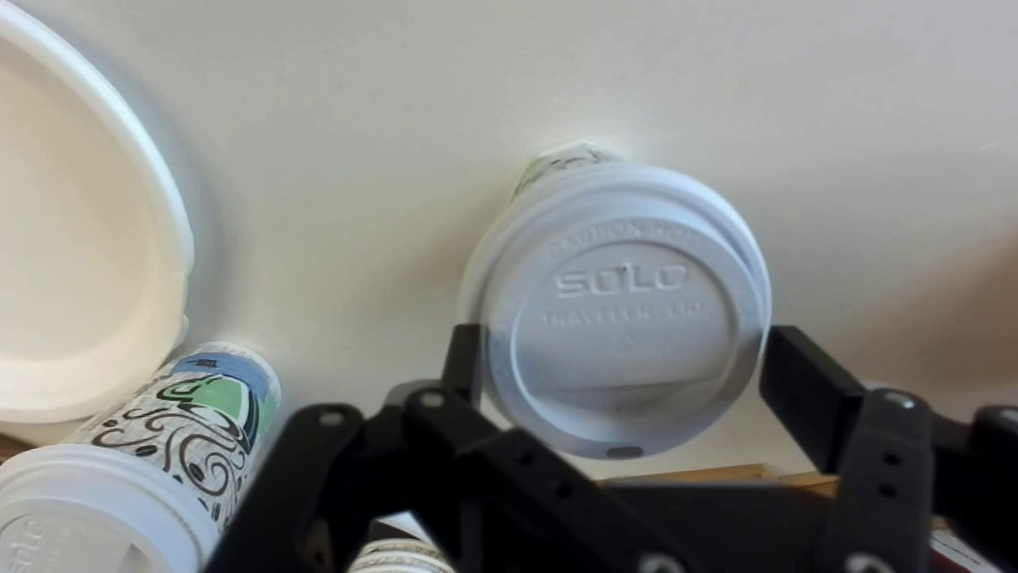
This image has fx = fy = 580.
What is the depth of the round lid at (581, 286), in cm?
16.7
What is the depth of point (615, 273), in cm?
15.5
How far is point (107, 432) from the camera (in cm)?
23.3
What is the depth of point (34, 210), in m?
0.29
